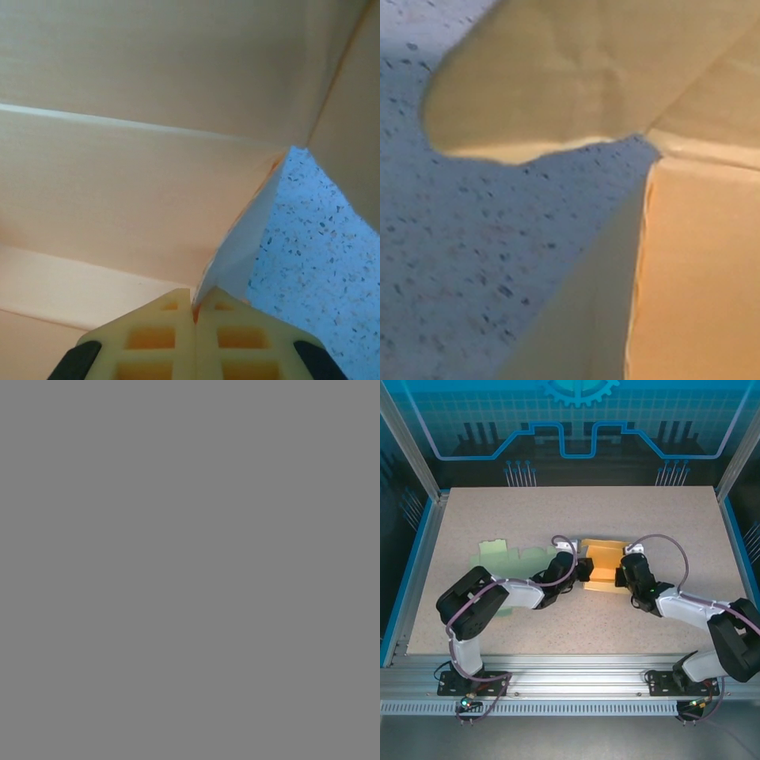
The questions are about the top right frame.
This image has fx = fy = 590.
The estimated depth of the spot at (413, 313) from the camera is 0.17 m.
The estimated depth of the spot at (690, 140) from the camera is 0.07 m.
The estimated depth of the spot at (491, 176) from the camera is 0.22 m.
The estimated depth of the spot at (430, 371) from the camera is 0.17 m.
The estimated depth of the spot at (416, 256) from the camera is 0.19 m.
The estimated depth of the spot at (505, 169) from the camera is 0.22 m.
